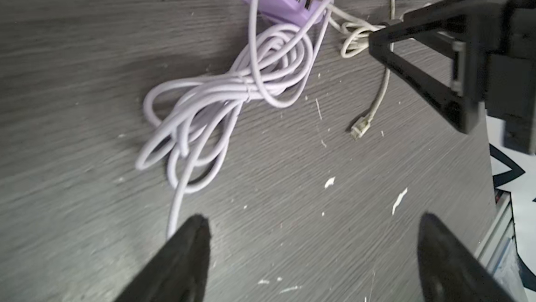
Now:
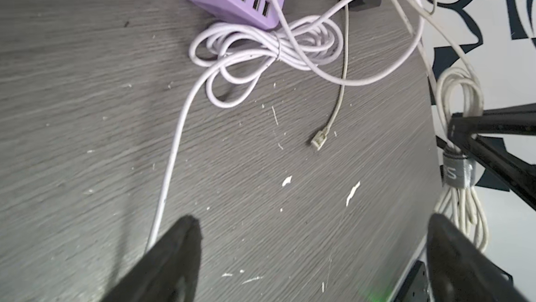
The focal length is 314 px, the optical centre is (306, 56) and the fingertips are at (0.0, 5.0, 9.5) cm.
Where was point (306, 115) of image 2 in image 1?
[352, 111]
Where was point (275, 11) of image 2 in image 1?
[318, 5]
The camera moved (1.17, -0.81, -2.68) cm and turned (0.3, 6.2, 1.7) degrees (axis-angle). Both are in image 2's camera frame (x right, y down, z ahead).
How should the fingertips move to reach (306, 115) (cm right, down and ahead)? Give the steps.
Same point in image 1: (352, 111)
Lens distortion: small
With the camera's turn undone = (352, 111) rotated by (-0.3, -6.2, -1.7) degrees = (319, 111)
Shift in x = 319 - 306 = 13 px
Pixels from centre = 319 - 306 = 13 px
Depth = (focal length * move right - pixels from centre * move ahead) / shift = (314 * 1.17 - 13 * (-2.68)) / 13 = (367.38 - (-34.84)) / 13 = 402.22 / 13 = 30.9 cm
Right of the camera: about 0.0 cm
Down from the camera: about 5.4 cm
Offset = (right, down, depth) - fingertips = (0.0, 5.4, 30.9) - (0.0, 5.0, 9.5) = (0.0, 0.4, 21.4) cm
Between the fingers? no
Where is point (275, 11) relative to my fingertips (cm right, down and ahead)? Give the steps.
Same point in image 1: (318, 5)
Lens distortion: small
With the camera's turn undone = (318, 5) rotated by (-0.3, -6.2, -1.7) degrees = (282, 7)
Shift in x = 282 - 275 = 7 px, too small to triangulate
Depth: about 24.0 cm
Right of the camera: about -2.3 cm
Down from the camera: about -3.3 cm
Offset = (right, down, depth) - fingertips = (-2.3, -3.3, 24.0) - (0.0, 5.0, 9.5) = (-2.3, -8.3, 14.5) cm
Between the fingers? no
